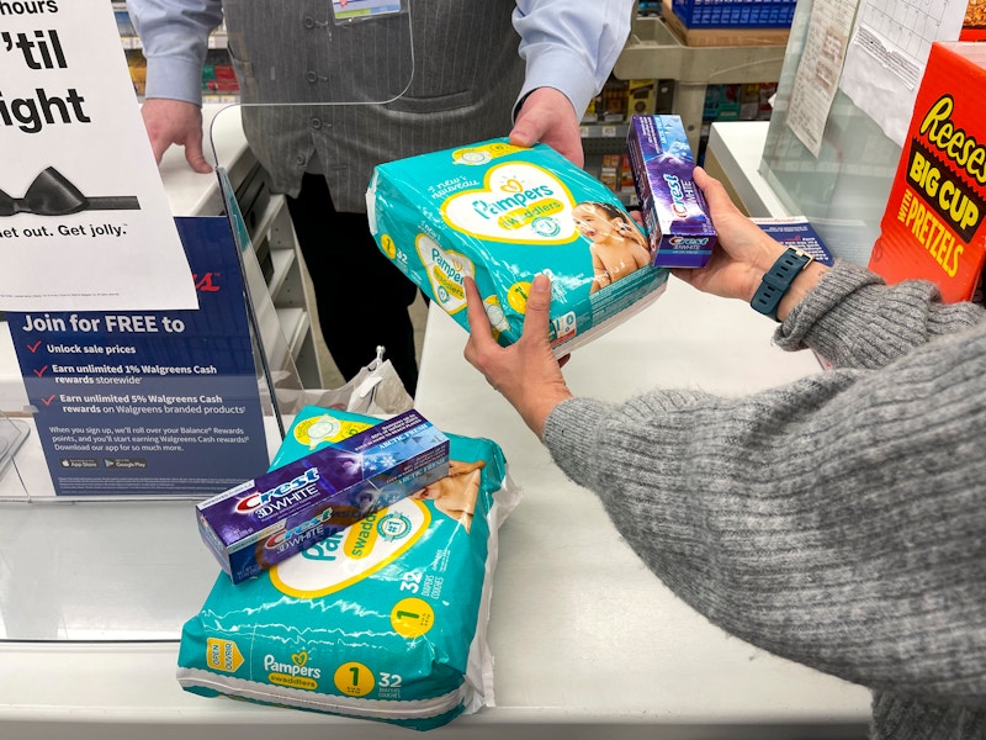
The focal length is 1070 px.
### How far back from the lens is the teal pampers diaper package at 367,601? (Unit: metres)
0.722 m

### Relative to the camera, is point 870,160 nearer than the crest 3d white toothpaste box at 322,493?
no

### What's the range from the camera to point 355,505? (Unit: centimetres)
77.5 cm

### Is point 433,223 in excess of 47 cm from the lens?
yes

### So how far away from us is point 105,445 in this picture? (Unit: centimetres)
86.1 cm

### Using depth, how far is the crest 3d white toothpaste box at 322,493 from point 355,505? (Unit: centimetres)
2.8 cm

